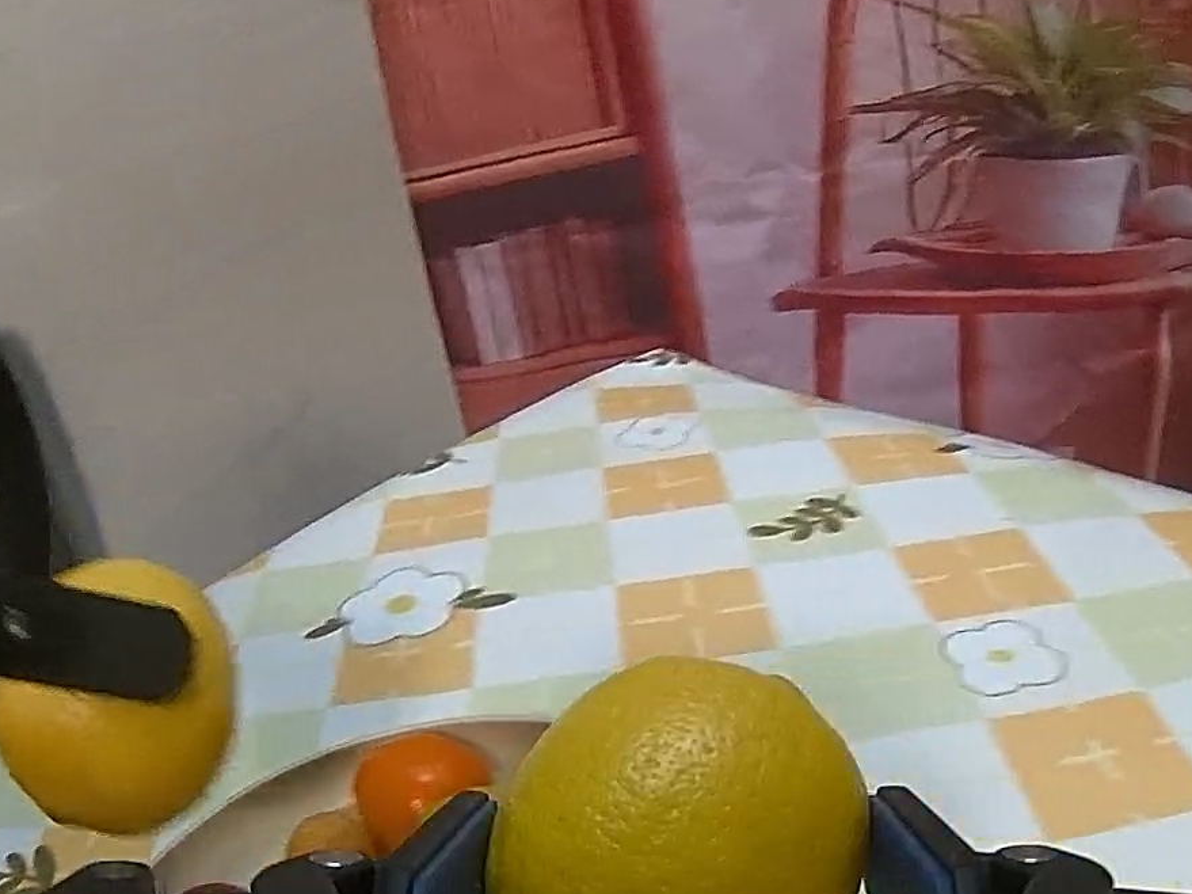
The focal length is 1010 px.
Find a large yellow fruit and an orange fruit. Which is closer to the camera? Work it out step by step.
Large yellow fruit: pixel (678, 837), depth ≈ 11.5 cm
Orange fruit: pixel (407, 776), depth ≈ 26.2 cm
Depths: 11.5 < 26.2
Answer: large yellow fruit
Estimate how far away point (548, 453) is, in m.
0.514
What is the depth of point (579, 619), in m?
0.381
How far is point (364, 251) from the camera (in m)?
1.045
